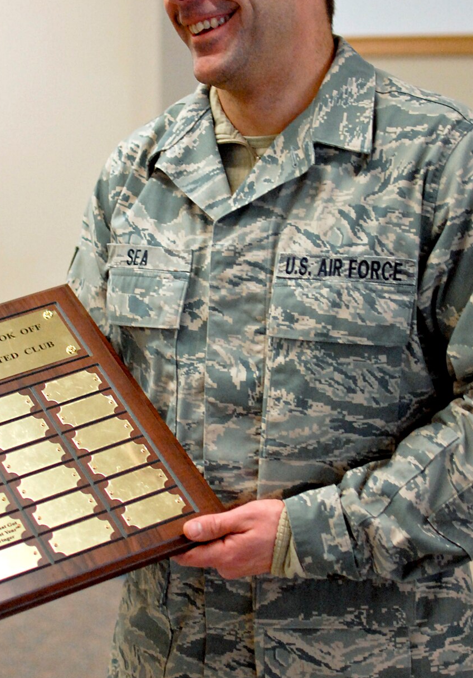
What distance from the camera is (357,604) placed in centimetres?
122

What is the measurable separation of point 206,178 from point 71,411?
0.32m

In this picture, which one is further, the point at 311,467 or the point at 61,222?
the point at 61,222

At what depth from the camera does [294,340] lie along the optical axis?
1.21 metres

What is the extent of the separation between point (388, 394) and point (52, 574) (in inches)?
16.5

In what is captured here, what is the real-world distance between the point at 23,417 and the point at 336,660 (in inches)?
17.8

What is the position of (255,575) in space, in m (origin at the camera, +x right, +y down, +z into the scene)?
(0.02, 0.27, 1.21)

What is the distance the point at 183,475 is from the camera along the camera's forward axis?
1177mm

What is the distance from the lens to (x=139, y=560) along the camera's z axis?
110 cm

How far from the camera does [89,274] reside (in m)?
1.40

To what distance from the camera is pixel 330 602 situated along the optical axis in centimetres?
122

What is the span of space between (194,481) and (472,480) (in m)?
0.30

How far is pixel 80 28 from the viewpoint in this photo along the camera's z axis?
3.45 m

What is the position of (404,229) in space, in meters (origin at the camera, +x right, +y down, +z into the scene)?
(0.18, -0.12, 1.17)

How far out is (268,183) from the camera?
4.04 feet

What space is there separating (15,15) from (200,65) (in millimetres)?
2664

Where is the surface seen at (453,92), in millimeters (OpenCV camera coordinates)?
(553, -627, 2730)

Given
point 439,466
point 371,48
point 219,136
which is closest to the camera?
point 439,466

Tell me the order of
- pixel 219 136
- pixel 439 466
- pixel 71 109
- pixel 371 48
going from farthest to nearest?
pixel 71 109 → pixel 371 48 → pixel 219 136 → pixel 439 466

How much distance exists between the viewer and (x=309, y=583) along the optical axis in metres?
1.22

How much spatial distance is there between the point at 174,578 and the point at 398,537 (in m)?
0.31

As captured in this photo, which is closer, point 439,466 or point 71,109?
point 439,466
